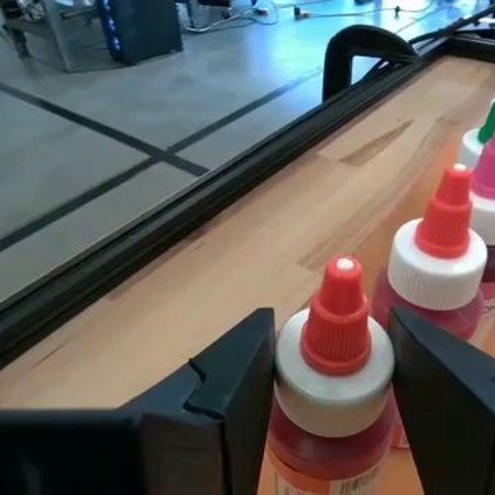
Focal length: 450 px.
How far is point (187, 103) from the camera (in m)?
2.424
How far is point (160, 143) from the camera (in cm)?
209.1
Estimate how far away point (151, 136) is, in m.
2.153
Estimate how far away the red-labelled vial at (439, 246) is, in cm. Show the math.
Physical span ≈ 2.6 cm
Opposite edges: (394, 239), (486, 255)
Span in pixels = √((486 − 394)² + (255 − 239)²) = 93 px
Depth = focal length × physical span ÷ span in pixels = 450 × 2.6 ÷ 93 = 12.6 cm
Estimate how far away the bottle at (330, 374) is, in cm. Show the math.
Physical span ≈ 2.4 cm
Opposite edges: (277, 373), (390, 377)
Span in pixels = √((390 − 277)² + (377 − 373)²) = 113 px
Depth = focal length × physical span ÷ span in pixels = 450 × 2.4 ÷ 113 = 9.6 cm
